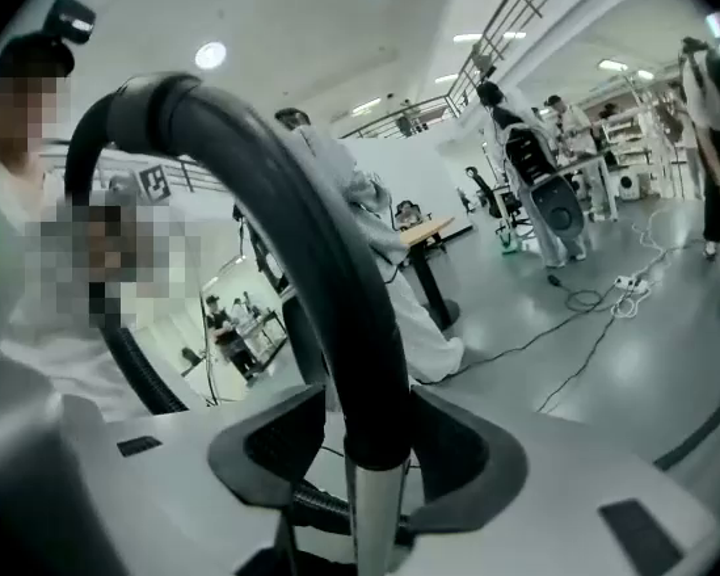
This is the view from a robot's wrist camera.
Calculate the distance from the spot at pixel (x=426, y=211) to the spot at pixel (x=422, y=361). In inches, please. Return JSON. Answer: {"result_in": 140.0}
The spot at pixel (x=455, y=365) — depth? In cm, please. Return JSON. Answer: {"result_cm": 110.1}
